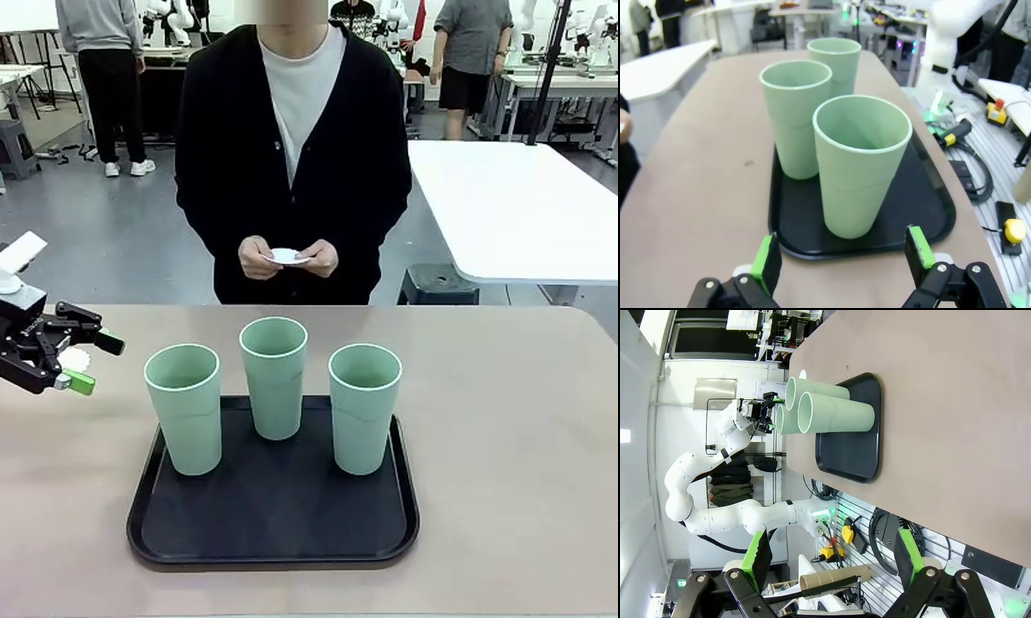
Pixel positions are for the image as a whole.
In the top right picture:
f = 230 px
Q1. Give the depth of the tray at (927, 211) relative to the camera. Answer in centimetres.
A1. That's 31.4 cm.

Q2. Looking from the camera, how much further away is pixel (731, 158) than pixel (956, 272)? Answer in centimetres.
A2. Roughly 30.1 cm.

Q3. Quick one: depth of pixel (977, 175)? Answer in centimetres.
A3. Approximately 55.8 cm.

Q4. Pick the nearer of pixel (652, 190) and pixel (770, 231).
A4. Looks like pixel (770, 231).

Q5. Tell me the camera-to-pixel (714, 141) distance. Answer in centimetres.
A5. It's roughly 42.4 cm from the lens.

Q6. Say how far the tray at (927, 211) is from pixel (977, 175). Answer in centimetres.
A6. Estimated: 37.1 cm.

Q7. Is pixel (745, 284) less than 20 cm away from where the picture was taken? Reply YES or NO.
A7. YES.

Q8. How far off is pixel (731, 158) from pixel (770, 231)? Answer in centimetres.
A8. It comes to 17.3 cm.

